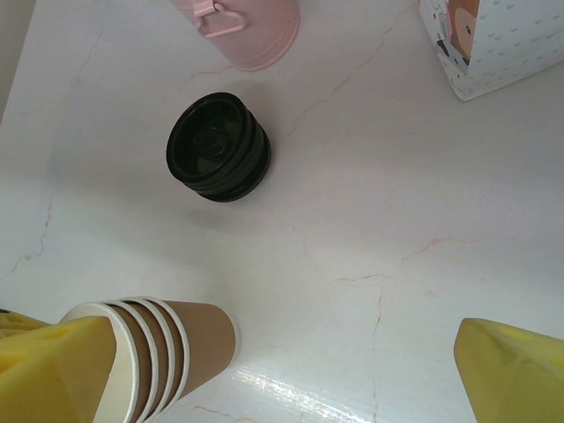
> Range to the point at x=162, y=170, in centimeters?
40.1 cm.
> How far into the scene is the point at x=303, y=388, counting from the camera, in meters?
0.290 m.
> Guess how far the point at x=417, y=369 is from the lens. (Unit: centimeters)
25.6 cm.
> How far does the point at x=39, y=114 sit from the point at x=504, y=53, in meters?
0.611 m.
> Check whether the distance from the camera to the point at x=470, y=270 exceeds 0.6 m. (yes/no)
No.
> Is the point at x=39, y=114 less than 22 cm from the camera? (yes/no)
No.
